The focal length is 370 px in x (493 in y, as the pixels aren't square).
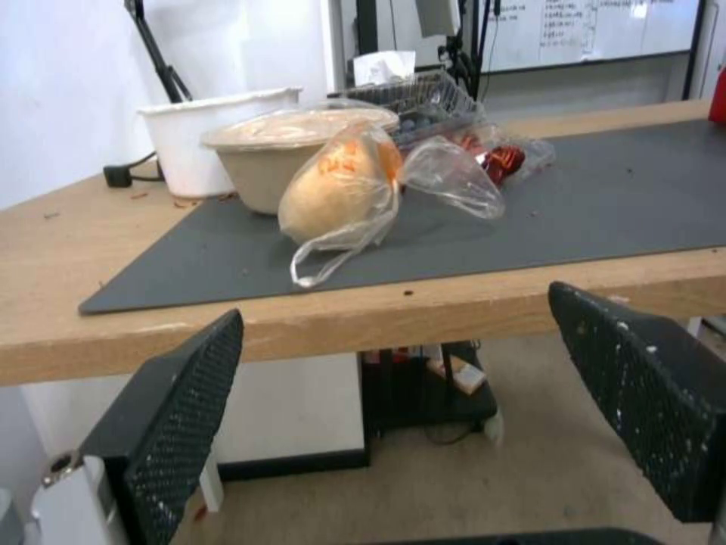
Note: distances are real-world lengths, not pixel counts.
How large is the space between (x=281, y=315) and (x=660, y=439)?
19.3 centimetres

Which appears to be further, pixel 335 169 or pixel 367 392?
pixel 367 392

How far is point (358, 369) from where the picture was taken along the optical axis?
1.107m

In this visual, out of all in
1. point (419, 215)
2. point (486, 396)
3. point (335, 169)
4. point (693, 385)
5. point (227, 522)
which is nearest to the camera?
point (693, 385)

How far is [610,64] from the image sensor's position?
2649 mm

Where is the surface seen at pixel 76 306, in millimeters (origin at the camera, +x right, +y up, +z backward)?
(-212, -16, -273)

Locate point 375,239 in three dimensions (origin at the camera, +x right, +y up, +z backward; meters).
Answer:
(0.011, 0.022, -0.291)

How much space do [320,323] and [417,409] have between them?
106.4 centimetres

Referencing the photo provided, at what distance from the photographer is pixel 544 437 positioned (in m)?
1.167

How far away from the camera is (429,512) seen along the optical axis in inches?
39.78

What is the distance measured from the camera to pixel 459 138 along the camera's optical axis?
48.9cm

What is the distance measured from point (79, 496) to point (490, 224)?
304 millimetres

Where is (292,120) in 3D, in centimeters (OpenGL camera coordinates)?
(-8.2, 13.9, -43.8)

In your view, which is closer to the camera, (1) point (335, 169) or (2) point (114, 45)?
(1) point (335, 169)

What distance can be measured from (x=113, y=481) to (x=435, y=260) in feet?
0.750

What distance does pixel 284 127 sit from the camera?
43.2 centimetres

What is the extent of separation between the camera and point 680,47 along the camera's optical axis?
2.475 meters

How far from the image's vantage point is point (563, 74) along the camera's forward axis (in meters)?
2.660

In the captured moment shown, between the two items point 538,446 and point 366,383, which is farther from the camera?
point 366,383

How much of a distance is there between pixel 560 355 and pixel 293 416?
42.57 inches

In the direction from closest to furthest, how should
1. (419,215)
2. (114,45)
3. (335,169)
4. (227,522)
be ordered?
(335,169)
(419,215)
(114,45)
(227,522)

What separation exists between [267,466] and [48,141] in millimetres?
853

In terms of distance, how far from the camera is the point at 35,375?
0.240 metres
